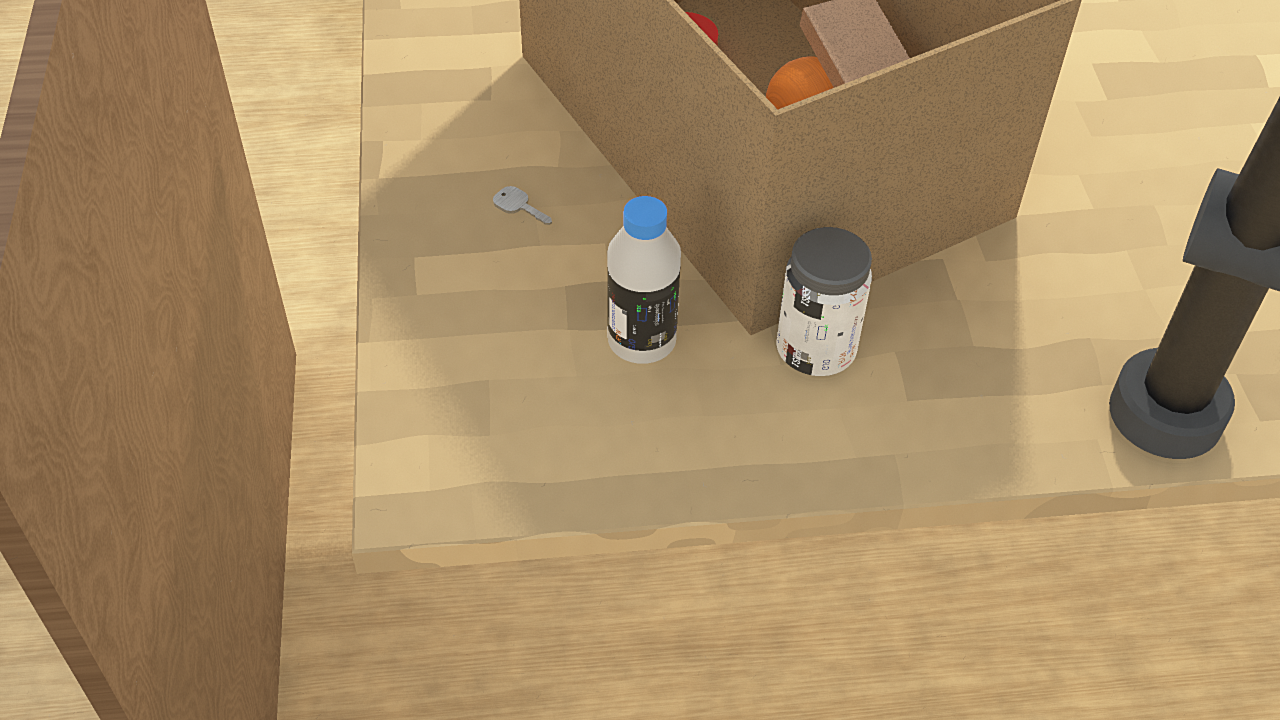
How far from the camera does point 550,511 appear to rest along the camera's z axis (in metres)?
1.023

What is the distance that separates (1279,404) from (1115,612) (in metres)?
0.822

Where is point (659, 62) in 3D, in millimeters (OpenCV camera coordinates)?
(14, -218, 1082)

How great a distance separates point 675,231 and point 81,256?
1.477 ft

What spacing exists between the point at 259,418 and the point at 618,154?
74.4 centimetres

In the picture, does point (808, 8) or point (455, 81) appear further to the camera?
point (455, 81)

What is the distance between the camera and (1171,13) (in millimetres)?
1389

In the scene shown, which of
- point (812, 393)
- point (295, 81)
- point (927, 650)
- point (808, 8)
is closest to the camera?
point (812, 393)

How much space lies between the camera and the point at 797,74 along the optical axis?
1207 millimetres

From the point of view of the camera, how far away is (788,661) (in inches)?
70.99

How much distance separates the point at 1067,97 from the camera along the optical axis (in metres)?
1.310

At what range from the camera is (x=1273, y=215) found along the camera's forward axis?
868mm

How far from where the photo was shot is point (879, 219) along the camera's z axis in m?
1.108

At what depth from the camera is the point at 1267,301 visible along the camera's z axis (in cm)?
115.8

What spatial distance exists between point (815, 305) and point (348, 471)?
42.58 inches

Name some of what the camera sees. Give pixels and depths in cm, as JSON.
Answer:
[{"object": "bottle", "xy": [643, 284], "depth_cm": 104.0}]

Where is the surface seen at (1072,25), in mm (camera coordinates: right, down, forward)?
(311, -240, 1061)
